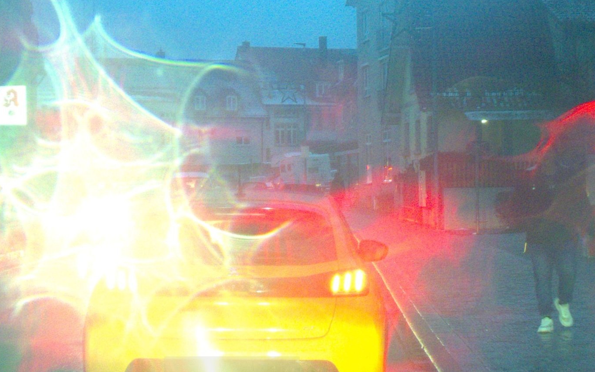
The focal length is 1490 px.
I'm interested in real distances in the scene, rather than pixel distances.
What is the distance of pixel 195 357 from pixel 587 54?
37.5 m

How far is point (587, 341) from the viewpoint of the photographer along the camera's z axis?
13.4 meters

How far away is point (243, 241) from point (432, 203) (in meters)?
34.5

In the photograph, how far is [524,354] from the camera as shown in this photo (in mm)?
12481

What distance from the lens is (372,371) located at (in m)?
7.71

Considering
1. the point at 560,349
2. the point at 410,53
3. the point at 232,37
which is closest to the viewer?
the point at 232,37

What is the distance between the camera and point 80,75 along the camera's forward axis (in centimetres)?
4831

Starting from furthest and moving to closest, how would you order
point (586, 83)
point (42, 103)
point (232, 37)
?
point (42, 103) > point (586, 83) > point (232, 37)

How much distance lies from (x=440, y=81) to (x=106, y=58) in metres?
12.3

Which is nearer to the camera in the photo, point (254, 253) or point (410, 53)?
point (254, 253)

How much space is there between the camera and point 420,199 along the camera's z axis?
49.7 metres

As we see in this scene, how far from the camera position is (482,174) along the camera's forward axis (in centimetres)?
4176

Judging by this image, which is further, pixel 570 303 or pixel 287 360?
pixel 570 303

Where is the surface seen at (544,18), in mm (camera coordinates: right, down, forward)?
(9223, -6194, 55882)

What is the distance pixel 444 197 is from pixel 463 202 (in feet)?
2.36

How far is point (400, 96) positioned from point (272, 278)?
5248 cm

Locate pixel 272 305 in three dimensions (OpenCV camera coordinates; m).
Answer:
(-0.13, 0.61, 7.65)

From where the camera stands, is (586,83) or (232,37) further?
(586,83)

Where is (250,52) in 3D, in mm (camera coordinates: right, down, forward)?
(-243, -679, 7664)

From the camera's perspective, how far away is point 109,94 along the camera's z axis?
48.3 m

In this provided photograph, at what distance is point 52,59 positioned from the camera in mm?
71087

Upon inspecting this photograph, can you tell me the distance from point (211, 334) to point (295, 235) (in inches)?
26.6

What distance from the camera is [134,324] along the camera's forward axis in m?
7.74
